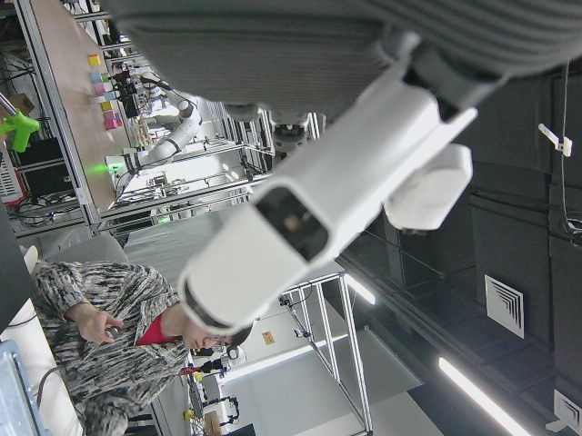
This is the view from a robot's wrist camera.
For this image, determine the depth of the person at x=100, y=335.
Approx. 1201 millimetres
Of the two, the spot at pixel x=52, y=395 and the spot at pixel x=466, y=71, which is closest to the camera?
The spot at pixel x=466, y=71
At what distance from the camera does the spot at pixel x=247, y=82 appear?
Approx. 94 millimetres
